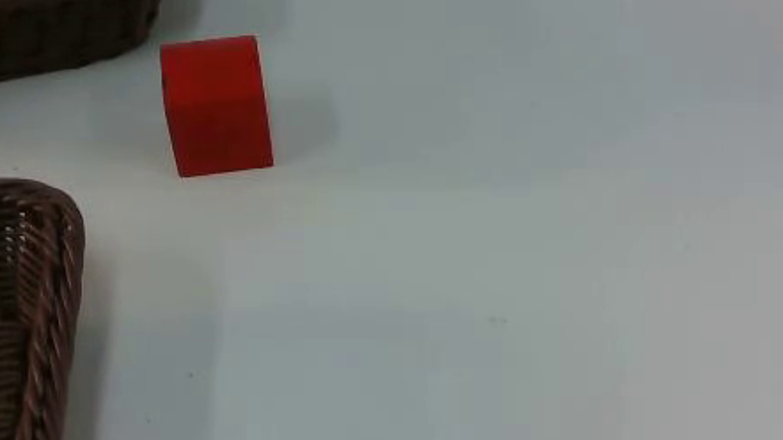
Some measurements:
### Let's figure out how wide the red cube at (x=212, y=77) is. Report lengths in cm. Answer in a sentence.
The true width of the red cube at (x=212, y=77) is 4.9 cm.

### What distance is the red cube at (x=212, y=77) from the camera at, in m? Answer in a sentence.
The red cube at (x=212, y=77) appears at a camera distance of 0.533 m.

